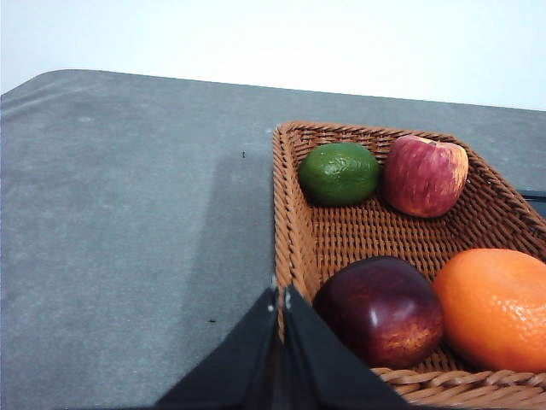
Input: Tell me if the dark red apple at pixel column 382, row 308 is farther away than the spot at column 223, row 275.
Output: Nope.
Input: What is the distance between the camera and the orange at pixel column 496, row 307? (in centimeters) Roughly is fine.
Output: 20 cm or so.
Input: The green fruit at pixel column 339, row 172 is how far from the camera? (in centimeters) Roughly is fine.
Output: About 34 cm.
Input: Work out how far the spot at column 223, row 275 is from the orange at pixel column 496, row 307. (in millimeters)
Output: Looks like 181 mm.
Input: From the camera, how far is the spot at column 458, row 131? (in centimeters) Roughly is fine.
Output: Depth: 61 cm.
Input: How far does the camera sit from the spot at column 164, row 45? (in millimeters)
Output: Maybe 660 mm.
